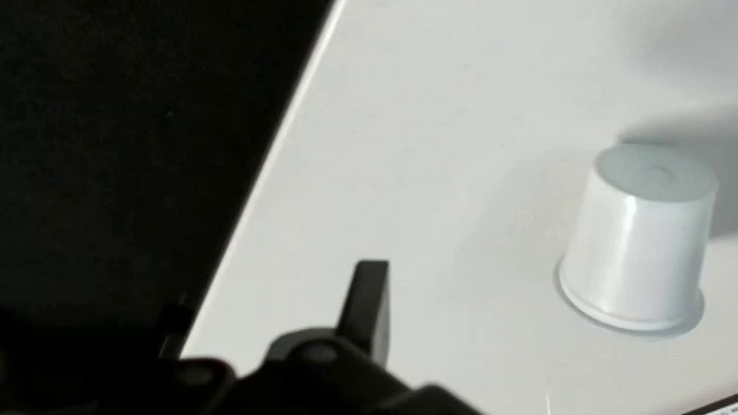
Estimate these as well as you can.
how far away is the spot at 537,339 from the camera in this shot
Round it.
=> About 11 in.
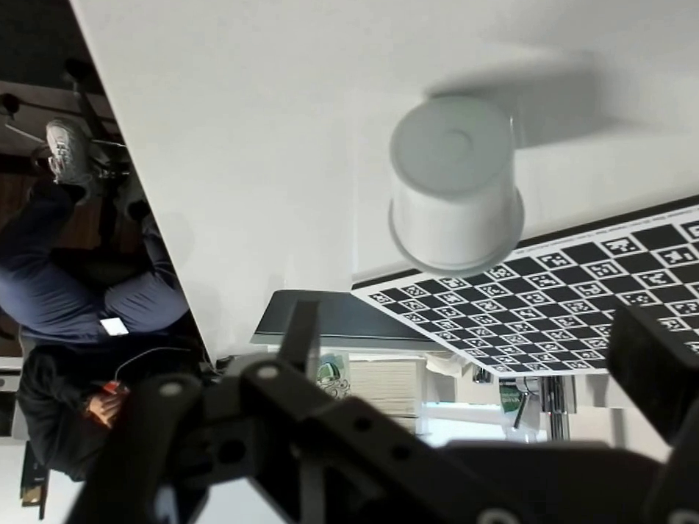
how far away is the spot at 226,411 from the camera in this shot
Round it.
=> About 4 in.
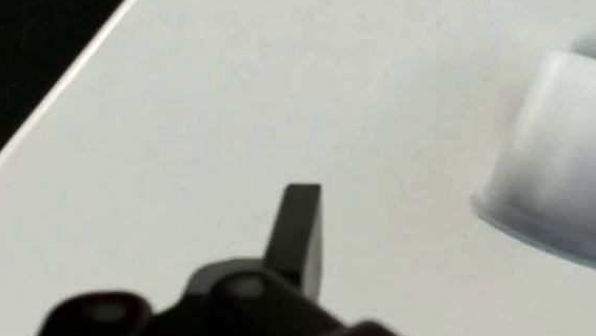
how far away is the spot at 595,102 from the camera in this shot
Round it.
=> About 7 in.
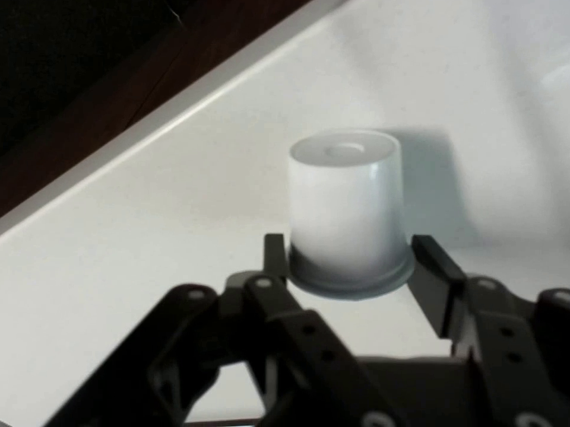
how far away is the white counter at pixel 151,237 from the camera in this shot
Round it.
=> About 8 in.
